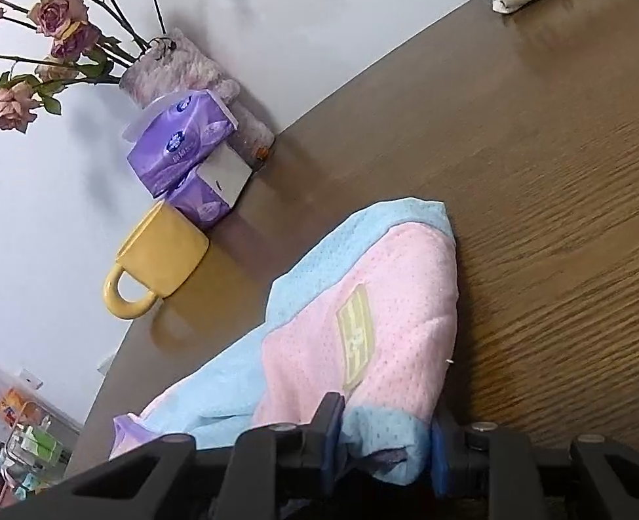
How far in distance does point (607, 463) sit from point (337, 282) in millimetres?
152

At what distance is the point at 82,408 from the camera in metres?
1.525

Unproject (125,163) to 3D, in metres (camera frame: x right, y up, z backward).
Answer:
(-0.378, 0.187, -0.881)

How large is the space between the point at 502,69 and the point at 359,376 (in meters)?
0.294

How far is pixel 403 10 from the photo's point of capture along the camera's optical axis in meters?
0.639

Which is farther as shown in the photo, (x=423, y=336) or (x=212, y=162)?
(x=212, y=162)

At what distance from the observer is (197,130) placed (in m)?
0.575

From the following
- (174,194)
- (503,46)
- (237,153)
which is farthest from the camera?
(237,153)

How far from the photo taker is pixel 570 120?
232 mm

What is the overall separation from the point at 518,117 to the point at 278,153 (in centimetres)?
43.0

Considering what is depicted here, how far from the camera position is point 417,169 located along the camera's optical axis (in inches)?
12.69

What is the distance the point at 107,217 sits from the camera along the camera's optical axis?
3.175 ft

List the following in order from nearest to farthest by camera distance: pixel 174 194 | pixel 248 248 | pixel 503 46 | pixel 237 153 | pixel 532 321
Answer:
pixel 532 321, pixel 503 46, pixel 248 248, pixel 174 194, pixel 237 153

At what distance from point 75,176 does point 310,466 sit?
993 mm

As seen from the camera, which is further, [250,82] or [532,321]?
[250,82]

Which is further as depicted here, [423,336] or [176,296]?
[176,296]

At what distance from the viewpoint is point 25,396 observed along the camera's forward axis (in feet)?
5.071

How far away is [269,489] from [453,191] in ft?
0.745

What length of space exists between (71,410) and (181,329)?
1417mm

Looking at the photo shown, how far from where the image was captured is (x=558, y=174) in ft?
0.689

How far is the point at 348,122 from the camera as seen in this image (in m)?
0.530

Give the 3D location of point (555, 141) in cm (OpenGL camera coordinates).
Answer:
(12.2, 6.4, -22.9)

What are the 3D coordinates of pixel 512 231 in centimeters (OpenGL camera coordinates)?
(8.7, 1.4, -20.8)
